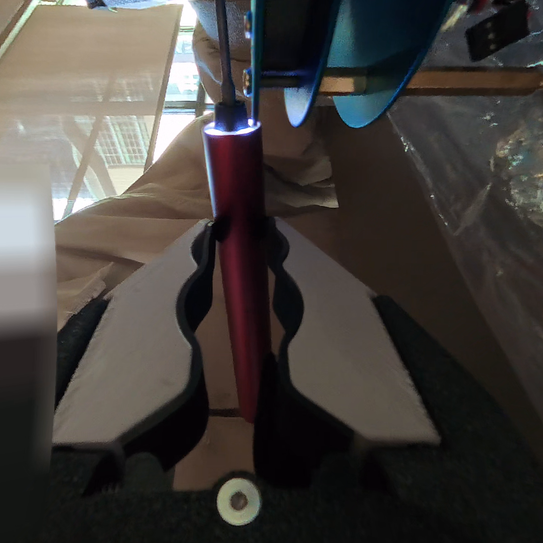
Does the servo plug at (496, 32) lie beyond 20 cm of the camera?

no

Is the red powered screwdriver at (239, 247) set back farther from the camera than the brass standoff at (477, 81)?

yes

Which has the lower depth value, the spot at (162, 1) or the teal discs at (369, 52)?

the teal discs at (369, 52)

